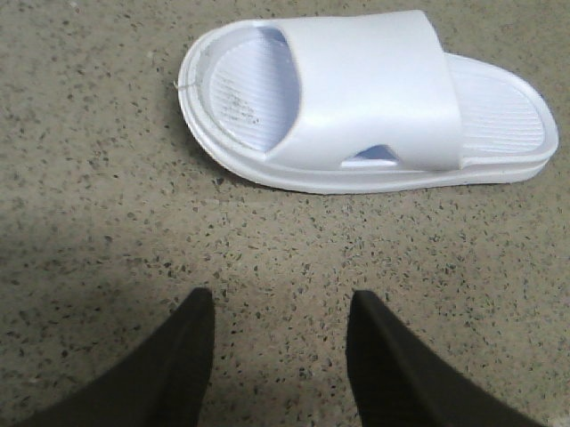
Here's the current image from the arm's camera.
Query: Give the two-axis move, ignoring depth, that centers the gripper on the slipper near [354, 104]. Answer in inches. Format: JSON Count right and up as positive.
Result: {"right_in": 1.3, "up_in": 1.6}
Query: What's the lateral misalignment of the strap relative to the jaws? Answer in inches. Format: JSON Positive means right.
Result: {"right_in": 1.7}
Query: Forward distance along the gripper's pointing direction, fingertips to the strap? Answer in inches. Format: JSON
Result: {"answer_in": 4.3}
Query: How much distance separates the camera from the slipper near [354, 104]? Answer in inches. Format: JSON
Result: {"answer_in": 7.8}
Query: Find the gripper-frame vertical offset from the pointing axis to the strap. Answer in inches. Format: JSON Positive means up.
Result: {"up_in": 1.9}
